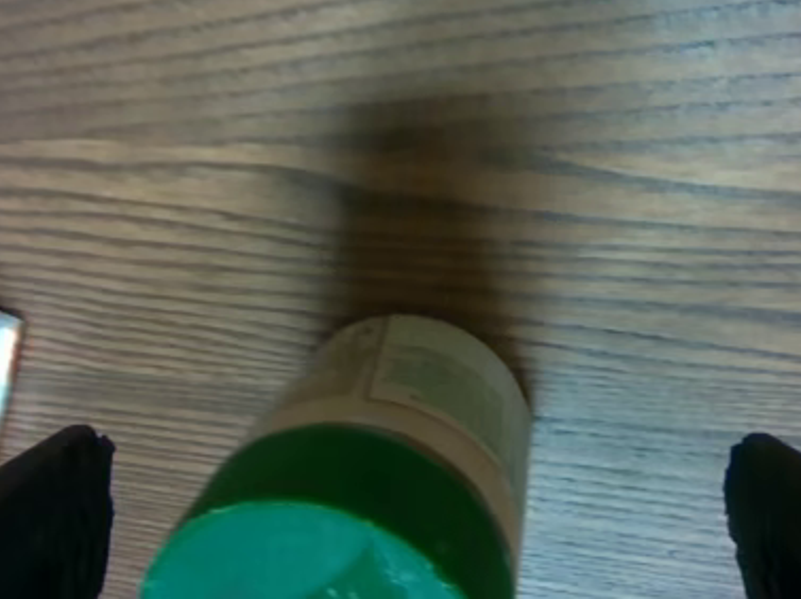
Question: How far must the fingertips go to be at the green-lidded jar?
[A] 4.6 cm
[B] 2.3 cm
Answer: [B] 2.3 cm

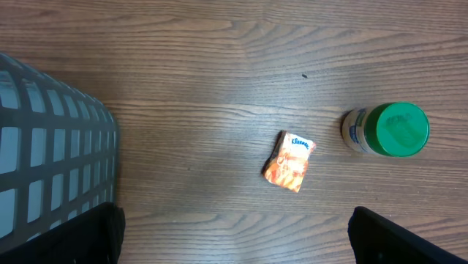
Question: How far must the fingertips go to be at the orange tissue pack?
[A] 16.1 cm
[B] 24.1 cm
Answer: [B] 24.1 cm

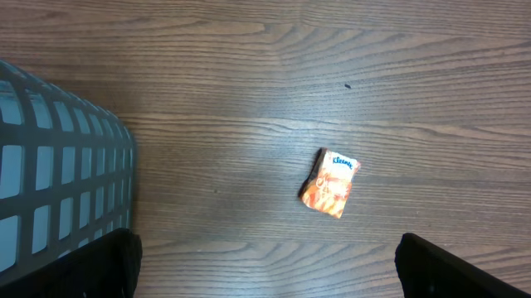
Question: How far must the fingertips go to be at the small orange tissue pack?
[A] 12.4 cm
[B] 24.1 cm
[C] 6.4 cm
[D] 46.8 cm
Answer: [B] 24.1 cm

